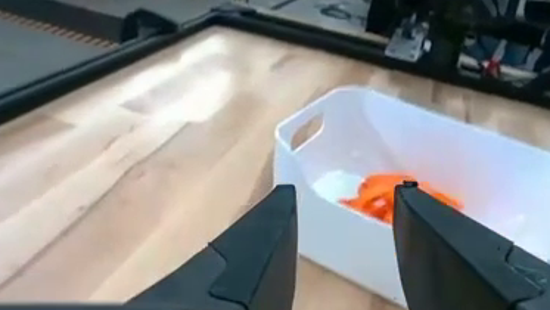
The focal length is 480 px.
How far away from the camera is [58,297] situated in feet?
0.916

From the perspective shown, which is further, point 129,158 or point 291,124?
point 129,158

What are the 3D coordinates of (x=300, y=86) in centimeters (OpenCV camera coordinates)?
(3.2, -8.8, 60.3)

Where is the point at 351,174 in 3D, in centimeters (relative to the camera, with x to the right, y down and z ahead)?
(6.9, 1.7, 42.4)

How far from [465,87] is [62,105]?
0.539 meters

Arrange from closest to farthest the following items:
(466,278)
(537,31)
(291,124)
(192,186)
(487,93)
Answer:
1. (466,278)
2. (291,124)
3. (192,186)
4. (537,31)
5. (487,93)

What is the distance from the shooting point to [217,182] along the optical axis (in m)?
0.397

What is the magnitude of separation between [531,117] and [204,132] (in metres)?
0.449

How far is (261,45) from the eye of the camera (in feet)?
2.368

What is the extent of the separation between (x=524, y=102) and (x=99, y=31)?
302.8 cm

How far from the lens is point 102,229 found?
13.01 inches

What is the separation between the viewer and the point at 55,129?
0.431 metres

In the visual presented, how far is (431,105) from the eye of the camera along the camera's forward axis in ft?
2.013

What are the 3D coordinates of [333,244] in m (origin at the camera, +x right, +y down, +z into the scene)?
(0.038, 0.057, 0.310)

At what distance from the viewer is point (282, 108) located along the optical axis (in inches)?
21.16

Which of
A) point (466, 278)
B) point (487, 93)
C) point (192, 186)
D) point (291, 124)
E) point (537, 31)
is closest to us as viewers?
point (466, 278)

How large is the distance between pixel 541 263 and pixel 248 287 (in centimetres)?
4.2

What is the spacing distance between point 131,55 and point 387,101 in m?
0.338

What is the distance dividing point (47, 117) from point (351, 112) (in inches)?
10.88

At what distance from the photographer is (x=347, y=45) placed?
0.740 metres

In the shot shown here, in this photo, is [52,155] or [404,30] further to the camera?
[404,30]

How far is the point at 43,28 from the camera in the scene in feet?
10.131
